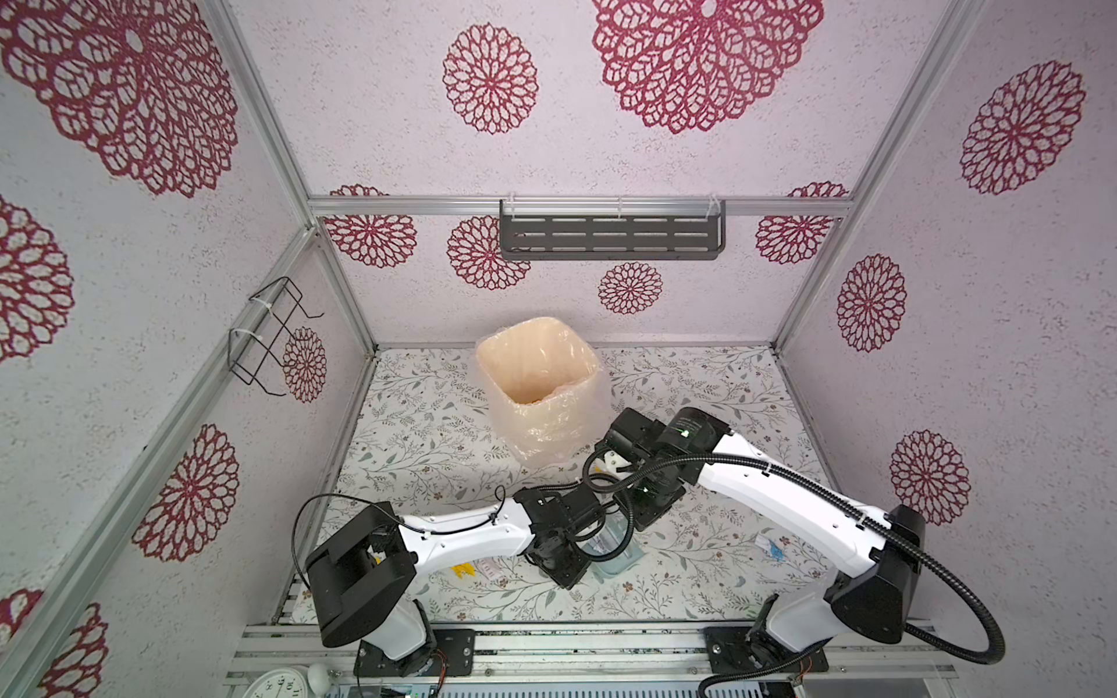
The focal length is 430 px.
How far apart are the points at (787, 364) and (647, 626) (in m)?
0.85
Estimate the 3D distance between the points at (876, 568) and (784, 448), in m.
0.68
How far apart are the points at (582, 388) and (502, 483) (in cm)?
31.9
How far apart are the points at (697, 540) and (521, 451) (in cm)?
40.7
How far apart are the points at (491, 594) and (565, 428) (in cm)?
34.9
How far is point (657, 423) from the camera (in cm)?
58.7
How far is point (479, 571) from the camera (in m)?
0.85
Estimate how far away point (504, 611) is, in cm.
80.8
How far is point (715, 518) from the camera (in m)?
0.92
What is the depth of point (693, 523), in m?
0.91
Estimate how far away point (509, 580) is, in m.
0.84
